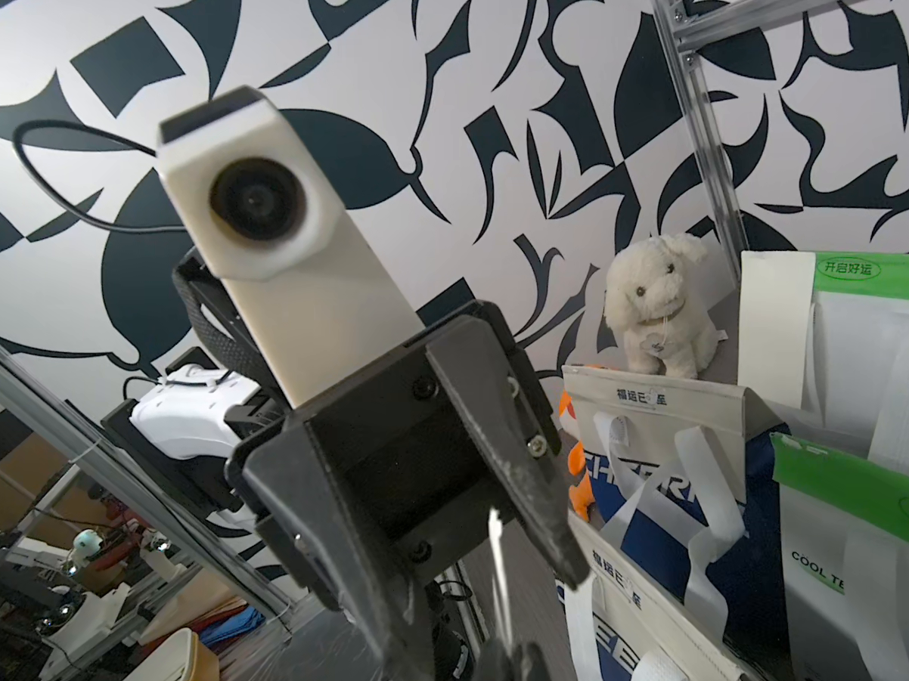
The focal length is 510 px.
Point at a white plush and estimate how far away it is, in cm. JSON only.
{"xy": [659, 320], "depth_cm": 75.7}
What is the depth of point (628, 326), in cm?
75.4
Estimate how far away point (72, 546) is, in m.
1.071
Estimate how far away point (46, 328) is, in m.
0.637
